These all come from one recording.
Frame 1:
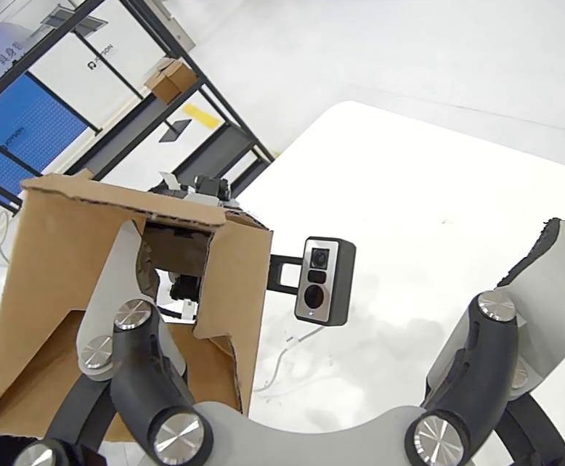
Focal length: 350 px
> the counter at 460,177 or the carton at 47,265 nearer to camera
the carton
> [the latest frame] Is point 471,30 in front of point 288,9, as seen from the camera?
yes
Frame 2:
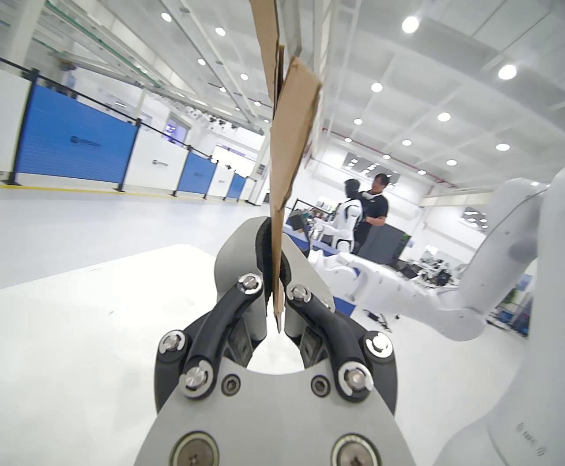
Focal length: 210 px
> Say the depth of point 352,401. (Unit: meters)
roughly 0.05m
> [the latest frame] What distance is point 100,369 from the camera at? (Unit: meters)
roughly 0.27m
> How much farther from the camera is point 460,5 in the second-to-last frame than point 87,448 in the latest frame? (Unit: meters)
1.51m
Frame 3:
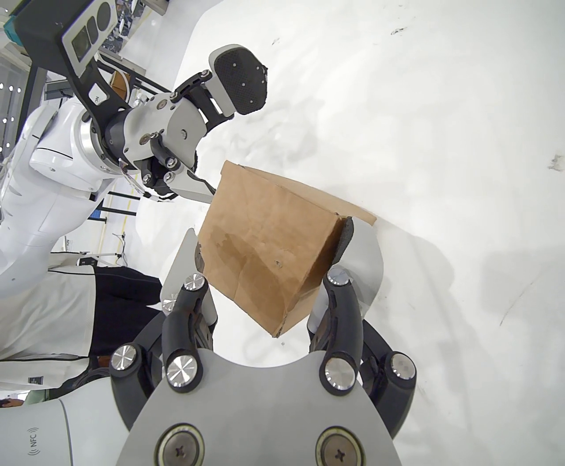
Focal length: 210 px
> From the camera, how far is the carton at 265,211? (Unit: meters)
roughly 0.11m
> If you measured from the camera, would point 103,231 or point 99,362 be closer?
point 99,362
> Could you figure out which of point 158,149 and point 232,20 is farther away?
point 232,20
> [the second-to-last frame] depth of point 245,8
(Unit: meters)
roughly 3.55m
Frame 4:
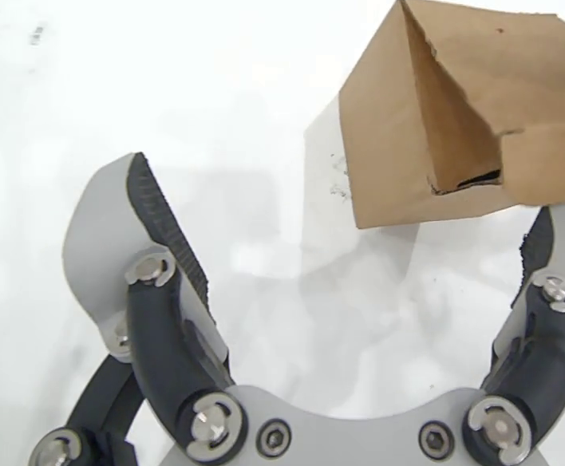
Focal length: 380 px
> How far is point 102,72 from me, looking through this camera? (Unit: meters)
roughly 0.19m
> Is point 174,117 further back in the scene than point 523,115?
yes
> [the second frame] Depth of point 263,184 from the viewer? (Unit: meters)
roughly 6.62m
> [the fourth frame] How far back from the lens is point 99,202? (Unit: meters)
roughly 0.08m
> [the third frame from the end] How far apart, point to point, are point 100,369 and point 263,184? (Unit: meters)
roughly 6.62m
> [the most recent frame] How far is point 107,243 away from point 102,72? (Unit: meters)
roughly 0.14m
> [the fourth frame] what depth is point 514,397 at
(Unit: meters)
roughly 0.06m
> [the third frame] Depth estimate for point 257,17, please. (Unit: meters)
roughly 0.32m
